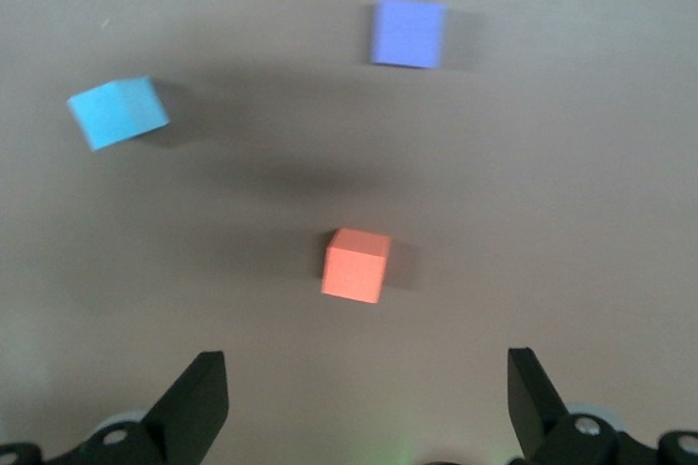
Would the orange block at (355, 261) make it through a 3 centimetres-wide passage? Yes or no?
No.

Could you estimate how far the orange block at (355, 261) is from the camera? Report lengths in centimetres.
53.5

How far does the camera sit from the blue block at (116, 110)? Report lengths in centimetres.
51.3

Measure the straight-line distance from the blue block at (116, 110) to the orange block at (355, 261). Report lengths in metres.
0.306

